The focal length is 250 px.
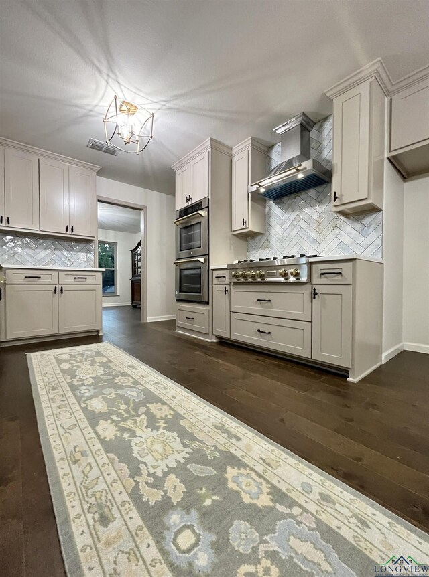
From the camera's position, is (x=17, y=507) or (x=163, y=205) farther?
(x=163, y=205)

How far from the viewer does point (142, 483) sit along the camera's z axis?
33.6 inches

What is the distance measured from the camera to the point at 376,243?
230cm

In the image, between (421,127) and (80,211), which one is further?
(80,211)

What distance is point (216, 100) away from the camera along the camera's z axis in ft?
8.13

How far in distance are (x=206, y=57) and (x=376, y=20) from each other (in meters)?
1.20

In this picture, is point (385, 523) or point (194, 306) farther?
point (194, 306)

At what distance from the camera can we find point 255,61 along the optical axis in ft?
6.61

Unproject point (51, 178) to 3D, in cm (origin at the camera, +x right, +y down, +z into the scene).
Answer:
(-227, -154, 345)

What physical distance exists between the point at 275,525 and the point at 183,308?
2996mm

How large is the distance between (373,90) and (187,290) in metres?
2.82

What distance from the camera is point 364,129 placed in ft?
6.80

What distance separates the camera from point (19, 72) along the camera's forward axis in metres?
2.11

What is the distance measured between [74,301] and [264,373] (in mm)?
2697

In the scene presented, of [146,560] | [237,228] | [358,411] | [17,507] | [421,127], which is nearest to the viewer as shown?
[146,560]

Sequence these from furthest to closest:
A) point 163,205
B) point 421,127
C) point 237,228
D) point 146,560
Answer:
point 163,205 → point 237,228 → point 421,127 → point 146,560

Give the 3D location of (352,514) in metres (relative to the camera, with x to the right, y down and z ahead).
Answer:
(0.41, 0.68, 0.74)

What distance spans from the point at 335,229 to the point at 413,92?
1252 mm

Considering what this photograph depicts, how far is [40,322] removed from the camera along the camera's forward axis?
3.06m

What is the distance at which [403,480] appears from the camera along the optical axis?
89 centimetres

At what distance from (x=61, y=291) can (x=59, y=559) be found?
3.12m

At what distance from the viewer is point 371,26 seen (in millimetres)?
1728

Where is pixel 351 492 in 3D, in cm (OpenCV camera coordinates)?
(45, 68, 82)
